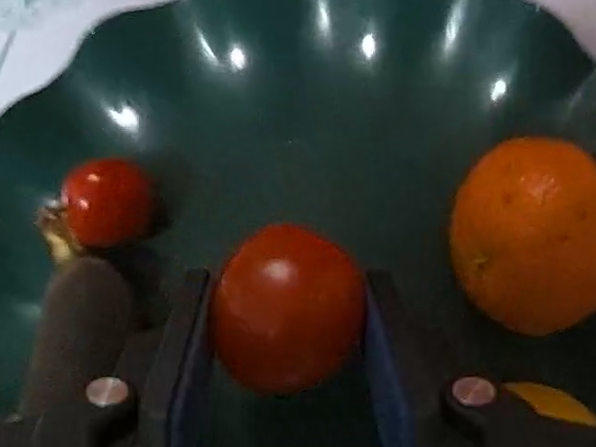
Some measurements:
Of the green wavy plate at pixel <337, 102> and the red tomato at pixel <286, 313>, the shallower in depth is the red tomato.
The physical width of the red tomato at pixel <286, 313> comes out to 0.031 meters.
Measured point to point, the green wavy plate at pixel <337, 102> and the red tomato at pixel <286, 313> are 0.077 meters apart.
